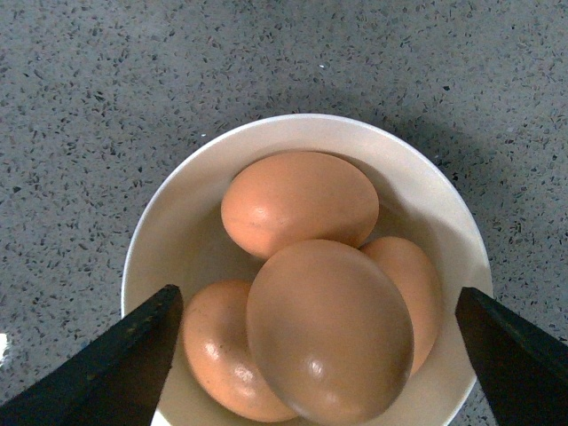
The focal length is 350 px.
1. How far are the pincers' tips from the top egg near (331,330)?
2.3cm
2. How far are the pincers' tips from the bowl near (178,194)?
5.4cm
